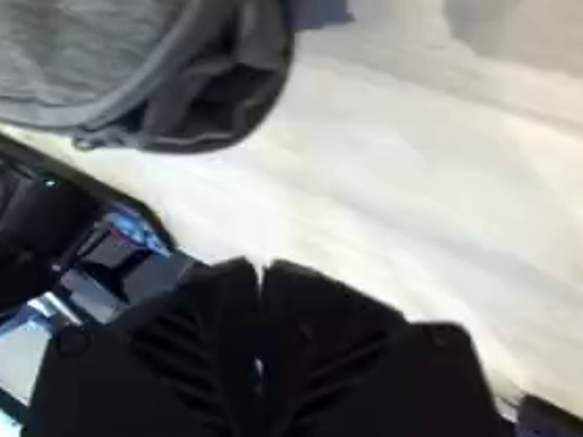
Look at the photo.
pixel x=490, y=15 z-depth (cm) = 21.4
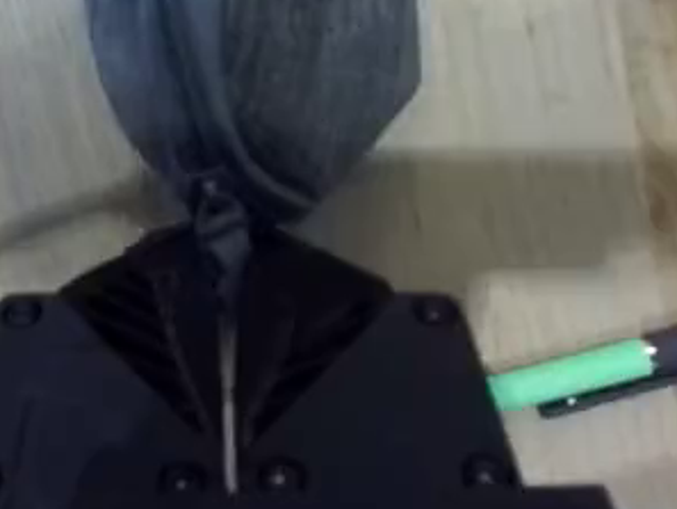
the green pen at pixel x=623, y=359 z-depth (cm) = 23.8
